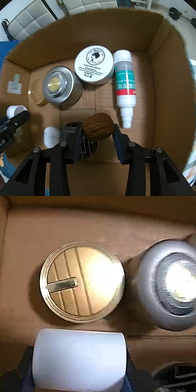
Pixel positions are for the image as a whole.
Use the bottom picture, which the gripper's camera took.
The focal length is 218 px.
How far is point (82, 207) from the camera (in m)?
0.194
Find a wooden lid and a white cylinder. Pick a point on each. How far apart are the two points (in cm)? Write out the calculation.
Wooden lid: at (82, 281), depth ≈ 16.3 cm
White cylinder: at (79, 359), depth ≈ 9.4 cm
Gap in the image plane ≈ 3.9 cm
Depth gap = 16.3 − 9.4 = 6.9 cm
Total distance = √(gap in the image plane² + depth gap²) = √(3.9² + 6.9²) = 7.9 cm
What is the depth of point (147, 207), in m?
0.183
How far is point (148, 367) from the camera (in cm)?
19.0
